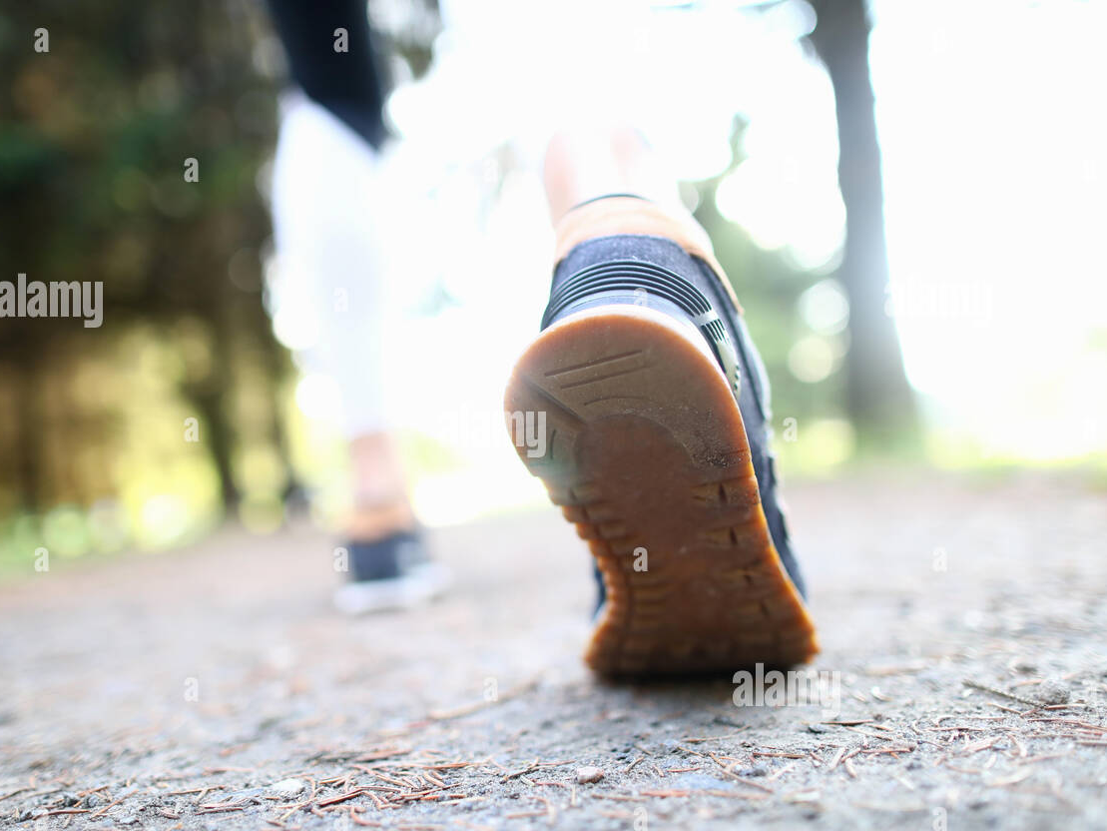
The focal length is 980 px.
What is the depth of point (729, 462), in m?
0.407
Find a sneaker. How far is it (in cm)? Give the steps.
Location: (661, 449)
Edge pixels: (599, 200), (716, 668)
Apparent span = sqrt((716 - 599)**2 + (668 - 200)**2) = 482 px
Physical span ~ 21.0 cm
Depth = focal length * physical span / apparent span = 980 * 21.0 / 482 = 42.7 cm
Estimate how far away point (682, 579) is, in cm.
43.7
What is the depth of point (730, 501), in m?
0.413
